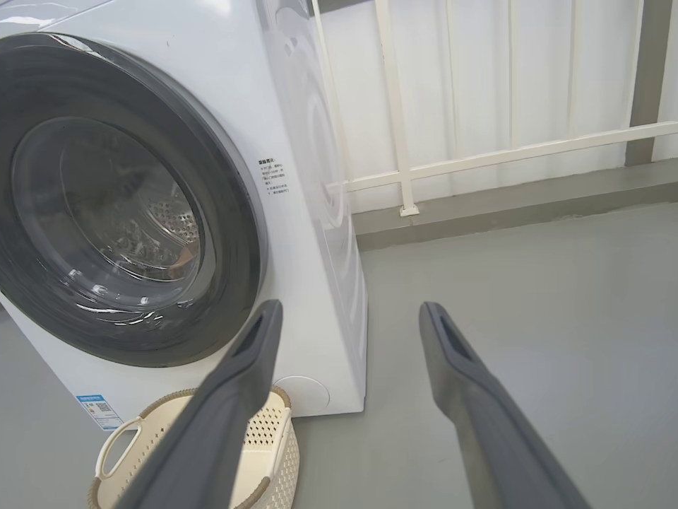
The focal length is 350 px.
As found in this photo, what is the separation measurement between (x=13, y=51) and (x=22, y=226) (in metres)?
0.268

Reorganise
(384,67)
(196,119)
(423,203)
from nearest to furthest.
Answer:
(196,119) < (384,67) < (423,203)

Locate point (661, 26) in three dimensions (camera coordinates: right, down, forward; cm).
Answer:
(96.9, -68.6, 98.0)

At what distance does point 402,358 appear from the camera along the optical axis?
0.738 metres

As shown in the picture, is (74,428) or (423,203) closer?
(74,428)

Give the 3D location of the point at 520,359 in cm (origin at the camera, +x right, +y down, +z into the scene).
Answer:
(34.8, 20.2, 66.2)

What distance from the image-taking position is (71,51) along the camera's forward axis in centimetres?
35.1

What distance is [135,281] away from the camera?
0.604 metres

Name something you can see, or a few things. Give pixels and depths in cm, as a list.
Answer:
- white railing (526, 153): 114.7 cm

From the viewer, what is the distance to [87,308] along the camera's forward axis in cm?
54.5

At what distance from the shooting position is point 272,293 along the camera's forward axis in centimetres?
51.0

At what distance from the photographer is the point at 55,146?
48.6 cm

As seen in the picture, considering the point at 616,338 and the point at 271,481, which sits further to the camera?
the point at 616,338

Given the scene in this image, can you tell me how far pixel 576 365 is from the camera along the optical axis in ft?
2.032

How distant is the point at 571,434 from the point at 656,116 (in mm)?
1155

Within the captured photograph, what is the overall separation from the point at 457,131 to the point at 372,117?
0.936ft

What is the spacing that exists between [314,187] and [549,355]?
21.43 inches

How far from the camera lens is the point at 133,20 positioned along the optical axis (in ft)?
1.217
